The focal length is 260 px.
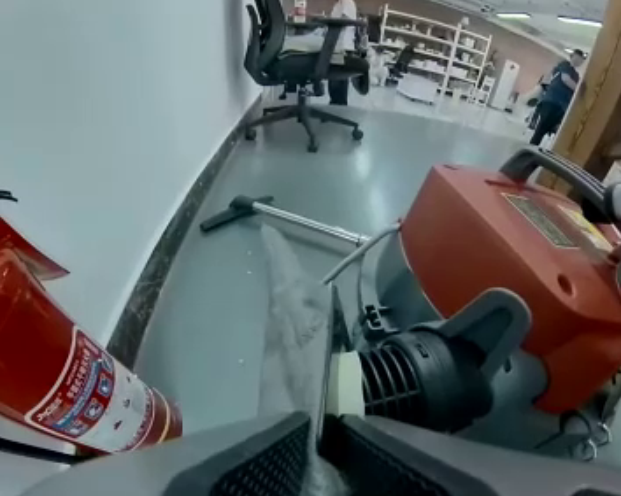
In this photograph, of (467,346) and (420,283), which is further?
(420,283)

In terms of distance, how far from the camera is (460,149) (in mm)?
1801

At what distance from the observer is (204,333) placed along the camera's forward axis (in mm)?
535

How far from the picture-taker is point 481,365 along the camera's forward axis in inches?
4.19

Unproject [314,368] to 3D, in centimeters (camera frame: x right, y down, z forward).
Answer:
(0.2, 5.3, 10.9)

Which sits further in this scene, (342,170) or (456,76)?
(456,76)

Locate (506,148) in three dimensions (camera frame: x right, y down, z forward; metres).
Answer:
(1.919, -1.064, 2.239)

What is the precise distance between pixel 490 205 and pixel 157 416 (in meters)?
0.47

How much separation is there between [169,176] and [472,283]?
30.23 inches

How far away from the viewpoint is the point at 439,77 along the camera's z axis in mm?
5039

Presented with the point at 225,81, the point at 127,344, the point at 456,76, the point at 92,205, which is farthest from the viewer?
the point at 456,76

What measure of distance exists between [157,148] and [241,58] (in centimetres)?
111.7

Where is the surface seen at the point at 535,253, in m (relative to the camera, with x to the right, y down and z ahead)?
(0.120, -0.001, 0.116)

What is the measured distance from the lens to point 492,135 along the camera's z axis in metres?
2.54

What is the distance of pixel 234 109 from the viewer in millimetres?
1330

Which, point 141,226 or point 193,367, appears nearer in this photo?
point 193,367

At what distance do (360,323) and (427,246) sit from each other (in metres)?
0.08

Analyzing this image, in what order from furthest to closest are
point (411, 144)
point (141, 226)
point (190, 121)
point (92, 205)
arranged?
point (411, 144)
point (190, 121)
point (141, 226)
point (92, 205)

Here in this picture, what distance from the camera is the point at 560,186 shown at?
0.68 metres

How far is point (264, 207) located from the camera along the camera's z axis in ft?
2.60

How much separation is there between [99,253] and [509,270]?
22.41 inches

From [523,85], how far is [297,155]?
19.029ft

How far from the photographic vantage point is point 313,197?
101.3 cm
